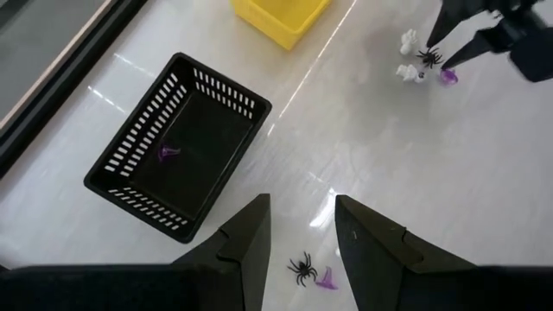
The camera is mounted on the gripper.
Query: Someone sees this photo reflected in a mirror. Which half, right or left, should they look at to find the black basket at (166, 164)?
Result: right
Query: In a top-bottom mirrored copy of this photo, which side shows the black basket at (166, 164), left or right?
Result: left
